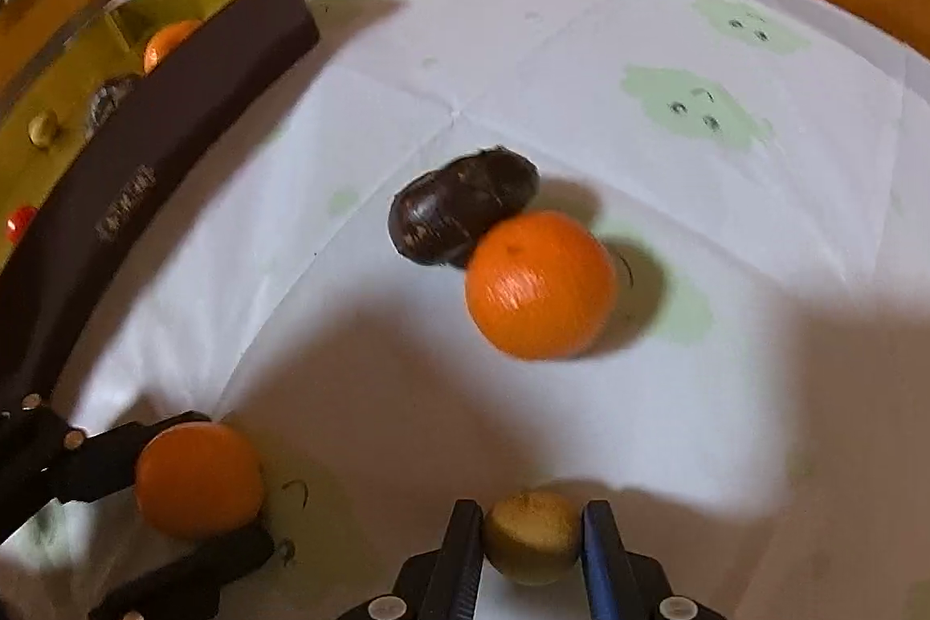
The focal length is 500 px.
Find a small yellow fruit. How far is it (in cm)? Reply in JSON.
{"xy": [530, 531], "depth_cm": 10.9}
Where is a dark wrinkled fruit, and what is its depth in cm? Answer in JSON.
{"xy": [445, 212], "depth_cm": 12.2}
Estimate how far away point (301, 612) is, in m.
0.12
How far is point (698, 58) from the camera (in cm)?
18.6
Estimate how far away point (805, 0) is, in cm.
21.1
